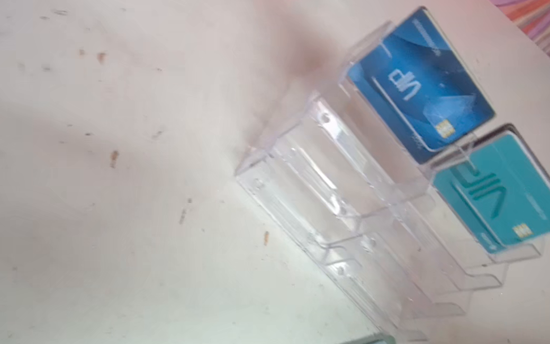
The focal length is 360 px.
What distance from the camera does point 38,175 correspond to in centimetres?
17.6

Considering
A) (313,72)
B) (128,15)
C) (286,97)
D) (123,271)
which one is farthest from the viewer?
(313,72)

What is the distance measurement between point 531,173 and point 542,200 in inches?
0.90

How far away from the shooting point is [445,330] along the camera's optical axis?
380mm

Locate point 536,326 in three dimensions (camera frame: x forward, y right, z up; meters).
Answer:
(0.497, 0.306, -0.174)

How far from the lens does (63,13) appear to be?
0.675 feet

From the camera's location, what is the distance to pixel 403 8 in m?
0.494

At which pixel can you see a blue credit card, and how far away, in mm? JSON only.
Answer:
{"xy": [420, 84], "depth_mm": 261}

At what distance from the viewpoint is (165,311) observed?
20.5 cm

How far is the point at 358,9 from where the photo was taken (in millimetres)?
425

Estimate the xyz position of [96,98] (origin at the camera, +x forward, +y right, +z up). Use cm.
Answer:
(20.7, -11.3, 4.4)

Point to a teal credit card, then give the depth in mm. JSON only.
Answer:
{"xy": [503, 194], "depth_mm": 291}

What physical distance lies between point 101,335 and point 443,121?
0.833 feet

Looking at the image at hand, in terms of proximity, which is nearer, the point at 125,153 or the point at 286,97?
the point at 125,153

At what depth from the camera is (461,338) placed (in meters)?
0.393

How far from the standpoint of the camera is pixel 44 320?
16.3cm

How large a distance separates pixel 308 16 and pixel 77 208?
27.9 cm

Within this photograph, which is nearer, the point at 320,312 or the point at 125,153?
the point at 125,153

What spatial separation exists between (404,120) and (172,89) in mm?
164
